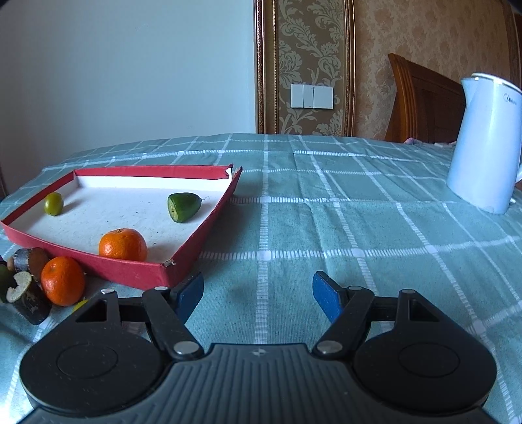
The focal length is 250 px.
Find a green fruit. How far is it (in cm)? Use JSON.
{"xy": [183, 205], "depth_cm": 25.2}
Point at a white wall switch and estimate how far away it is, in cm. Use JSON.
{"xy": [323, 95], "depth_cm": 81.7}
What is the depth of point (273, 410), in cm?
3.7
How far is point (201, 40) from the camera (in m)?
0.687
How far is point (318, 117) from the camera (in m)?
0.863
